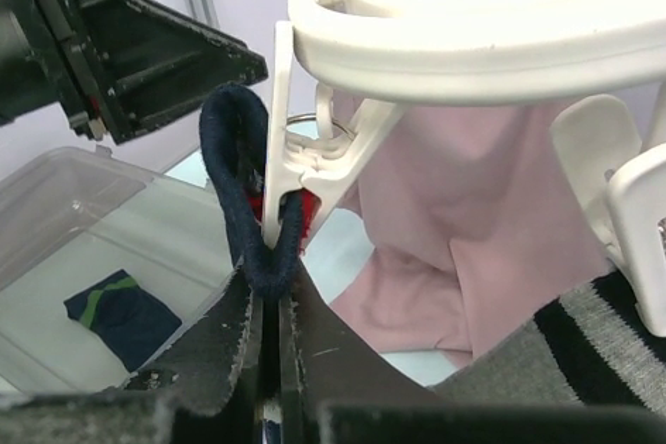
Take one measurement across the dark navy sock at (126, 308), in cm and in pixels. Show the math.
Real span ~ 7.2 cm
Edges: (101, 337), (143, 291)
Span in the image = sqrt((143 - 101)**2 + (337 - 291)**2) = 62 px
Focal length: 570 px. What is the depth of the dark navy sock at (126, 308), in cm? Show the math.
Depth = focal length * real span / span in the image = 570 * 7.2 / 62 = 66.2 cm
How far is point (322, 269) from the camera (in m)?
0.704
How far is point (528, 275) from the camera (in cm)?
49.8
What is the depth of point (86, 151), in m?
0.815
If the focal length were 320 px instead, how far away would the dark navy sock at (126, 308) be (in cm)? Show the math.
Depth = focal length * real span / span in the image = 320 * 7.2 / 62 = 37.2 cm
